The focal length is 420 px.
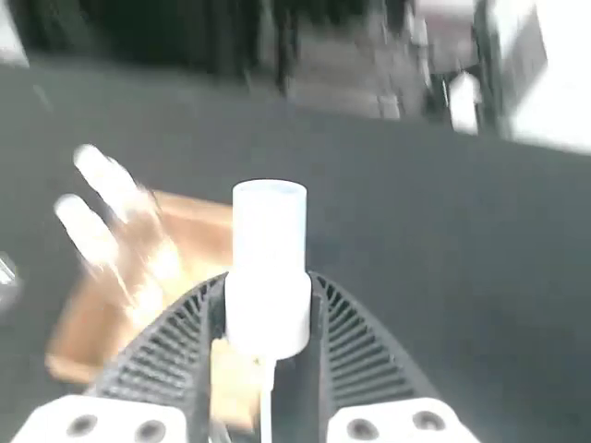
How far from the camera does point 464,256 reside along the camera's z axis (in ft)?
1.31

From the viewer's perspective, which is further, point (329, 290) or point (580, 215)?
point (580, 215)

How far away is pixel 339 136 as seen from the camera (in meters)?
0.48

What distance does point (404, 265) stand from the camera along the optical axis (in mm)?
397

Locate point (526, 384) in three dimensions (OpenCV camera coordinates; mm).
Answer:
(193, 137, 342)

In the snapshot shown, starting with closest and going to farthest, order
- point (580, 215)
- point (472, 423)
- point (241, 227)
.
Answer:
point (241, 227) → point (472, 423) → point (580, 215)

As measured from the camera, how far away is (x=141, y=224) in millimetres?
355

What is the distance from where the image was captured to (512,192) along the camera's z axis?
43.6 centimetres

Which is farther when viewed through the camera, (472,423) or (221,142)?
(221,142)

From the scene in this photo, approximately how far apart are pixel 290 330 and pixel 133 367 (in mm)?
44

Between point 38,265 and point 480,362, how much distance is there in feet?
1.33

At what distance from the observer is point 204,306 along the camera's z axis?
11.5 centimetres

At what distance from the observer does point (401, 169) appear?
453mm

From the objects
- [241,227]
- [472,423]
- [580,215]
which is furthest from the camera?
[580,215]

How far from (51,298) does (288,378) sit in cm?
22.6

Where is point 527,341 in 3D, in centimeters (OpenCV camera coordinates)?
(20.3, 10.7, 36.0)

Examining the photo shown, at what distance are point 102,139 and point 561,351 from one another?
499mm

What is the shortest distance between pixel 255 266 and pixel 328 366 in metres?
0.04

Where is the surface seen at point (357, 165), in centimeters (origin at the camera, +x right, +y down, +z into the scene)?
(7.3, -5.5, 45.6)

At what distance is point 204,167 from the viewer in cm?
45.4

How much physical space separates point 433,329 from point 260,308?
29.0cm

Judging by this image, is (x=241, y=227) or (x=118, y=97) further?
(x=118, y=97)

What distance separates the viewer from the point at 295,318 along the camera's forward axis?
0.12 meters
